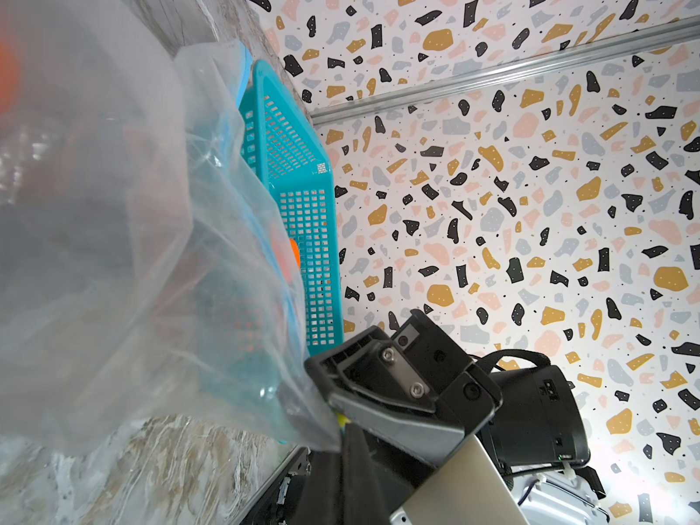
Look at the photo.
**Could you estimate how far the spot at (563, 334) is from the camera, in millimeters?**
668 mm

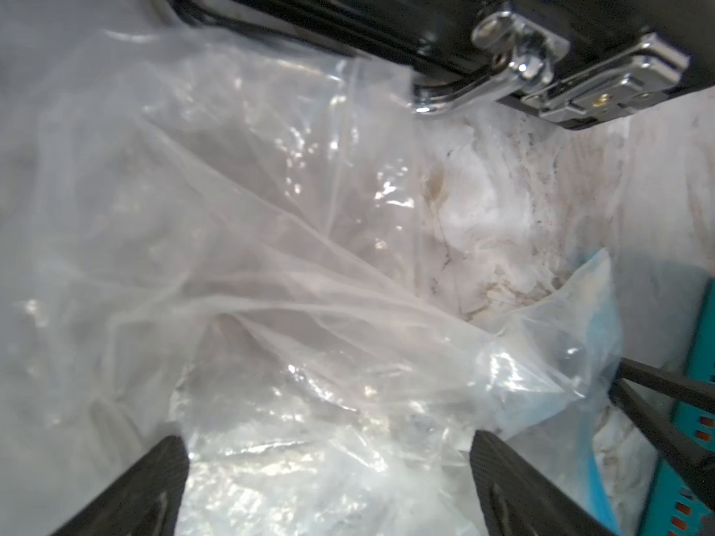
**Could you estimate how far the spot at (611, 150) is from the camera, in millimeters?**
201 mm

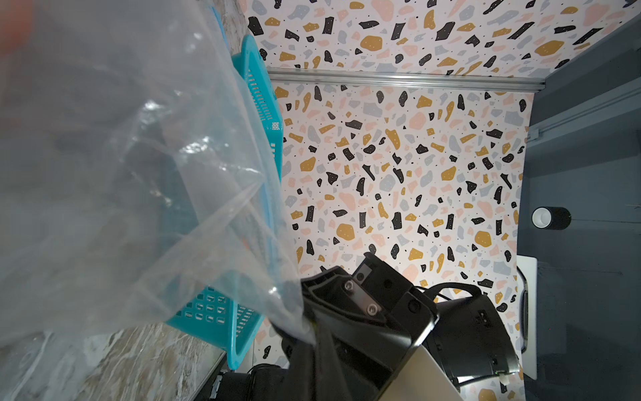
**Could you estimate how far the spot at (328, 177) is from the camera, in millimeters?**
763 mm

